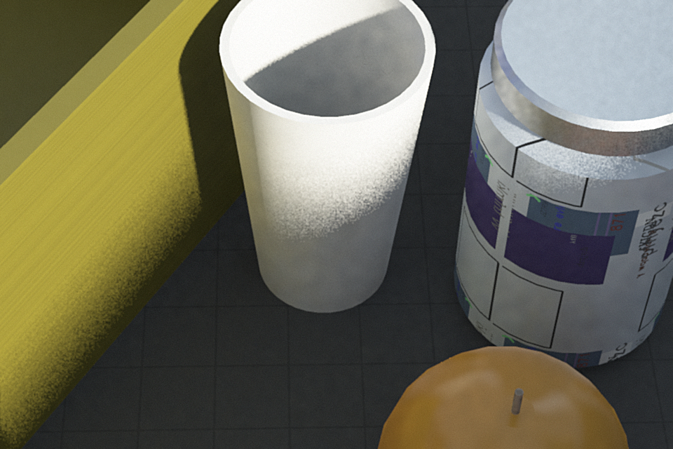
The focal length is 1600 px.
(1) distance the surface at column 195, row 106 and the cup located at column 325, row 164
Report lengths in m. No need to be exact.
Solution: around 0.06 metres
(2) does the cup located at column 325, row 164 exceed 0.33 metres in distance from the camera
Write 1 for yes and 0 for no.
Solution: 1
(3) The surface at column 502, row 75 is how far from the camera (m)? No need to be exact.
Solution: around 0.47 metres
